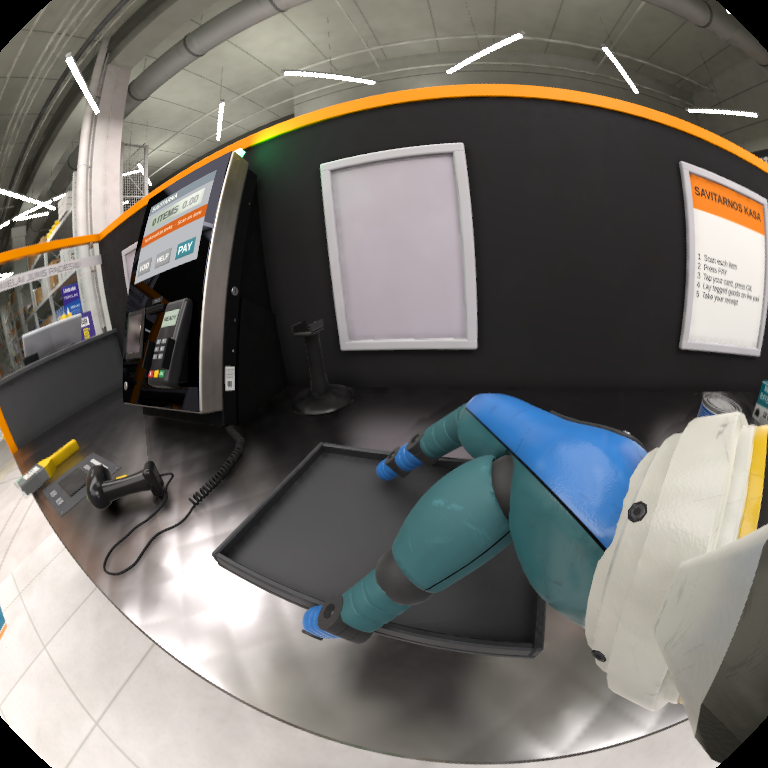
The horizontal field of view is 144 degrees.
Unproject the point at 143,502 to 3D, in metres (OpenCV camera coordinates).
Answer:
(-0.421, 0.208, 0.391)

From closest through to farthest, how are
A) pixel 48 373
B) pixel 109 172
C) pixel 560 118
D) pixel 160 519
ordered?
1. pixel 160 519
2. pixel 560 118
3. pixel 48 373
4. pixel 109 172

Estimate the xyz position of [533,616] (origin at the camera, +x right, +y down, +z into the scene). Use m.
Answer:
(0.064, 0.100, 0.094)

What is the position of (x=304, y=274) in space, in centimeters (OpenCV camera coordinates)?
(-19.7, -27.2, 70.9)

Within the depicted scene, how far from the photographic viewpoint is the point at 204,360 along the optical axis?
0.534 m

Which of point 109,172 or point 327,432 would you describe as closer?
point 327,432

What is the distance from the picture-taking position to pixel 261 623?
0.748 ft

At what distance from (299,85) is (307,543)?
889.7 cm

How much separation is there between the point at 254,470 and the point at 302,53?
7.824 m

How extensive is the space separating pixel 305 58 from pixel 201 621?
26.865ft

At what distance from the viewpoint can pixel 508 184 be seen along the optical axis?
1.685 ft

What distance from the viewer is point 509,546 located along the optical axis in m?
0.136

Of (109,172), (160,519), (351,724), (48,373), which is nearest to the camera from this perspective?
(351,724)

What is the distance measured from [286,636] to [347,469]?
0.196 metres

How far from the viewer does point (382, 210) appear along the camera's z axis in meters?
0.599

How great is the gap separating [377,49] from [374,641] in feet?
26.778

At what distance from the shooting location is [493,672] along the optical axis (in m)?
0.167

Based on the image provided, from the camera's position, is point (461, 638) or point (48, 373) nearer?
point (461, 638)

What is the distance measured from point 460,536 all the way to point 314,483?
6.02 inches

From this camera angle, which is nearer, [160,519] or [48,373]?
[160,519]

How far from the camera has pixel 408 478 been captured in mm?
203

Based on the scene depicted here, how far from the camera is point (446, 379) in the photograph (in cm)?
72.5

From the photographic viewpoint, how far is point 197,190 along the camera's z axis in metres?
0.538
